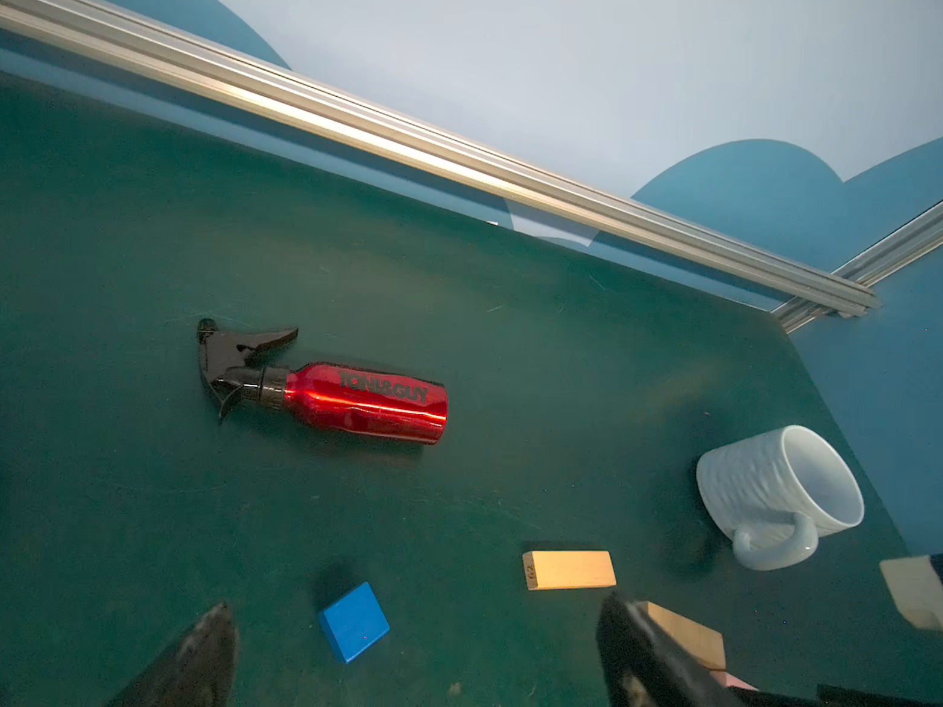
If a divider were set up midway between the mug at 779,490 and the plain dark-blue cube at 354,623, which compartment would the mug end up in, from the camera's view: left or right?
right

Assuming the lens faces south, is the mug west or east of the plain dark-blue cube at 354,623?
west

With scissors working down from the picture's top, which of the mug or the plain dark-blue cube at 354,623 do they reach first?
the mug

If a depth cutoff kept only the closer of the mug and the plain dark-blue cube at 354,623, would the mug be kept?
no

